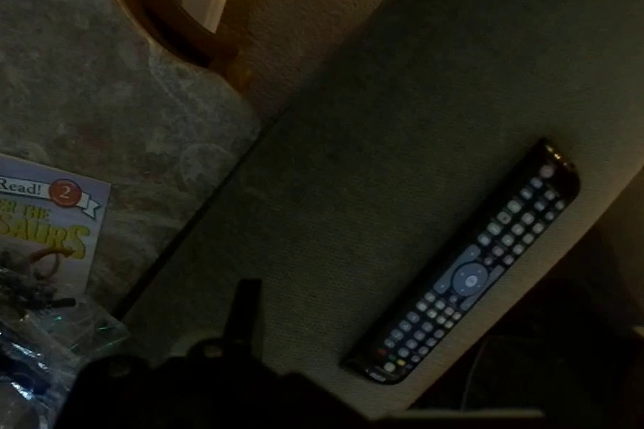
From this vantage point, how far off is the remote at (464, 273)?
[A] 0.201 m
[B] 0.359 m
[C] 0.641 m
B

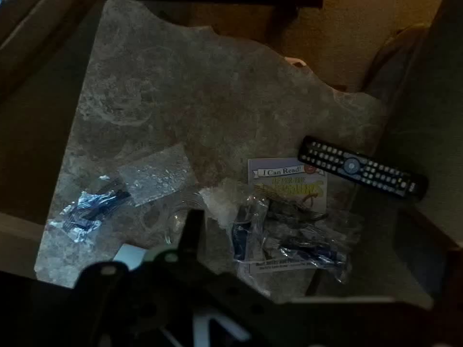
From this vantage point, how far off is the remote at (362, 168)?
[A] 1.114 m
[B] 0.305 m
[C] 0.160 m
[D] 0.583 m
D

